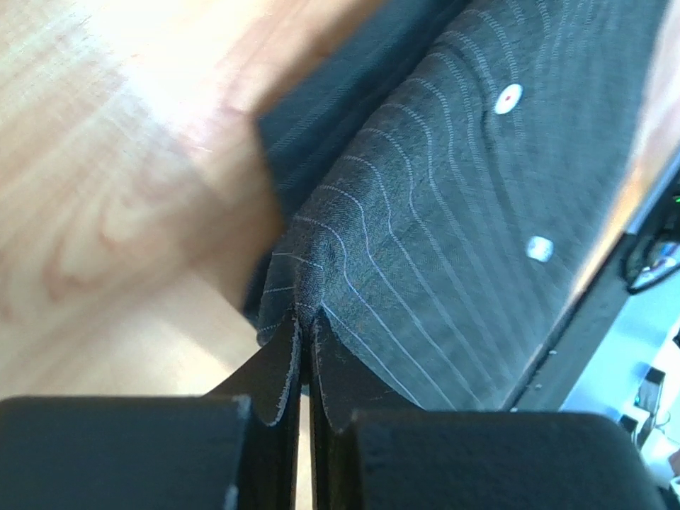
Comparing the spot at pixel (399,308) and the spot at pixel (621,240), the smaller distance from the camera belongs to the spot at pixel (399,308).
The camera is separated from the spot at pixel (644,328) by 72.7 cm.
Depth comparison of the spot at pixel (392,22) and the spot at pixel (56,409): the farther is the spot at pixel (392,22).
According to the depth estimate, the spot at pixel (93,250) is 12.9 cm from the camera.
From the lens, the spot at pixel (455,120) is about 20.2 cm away.
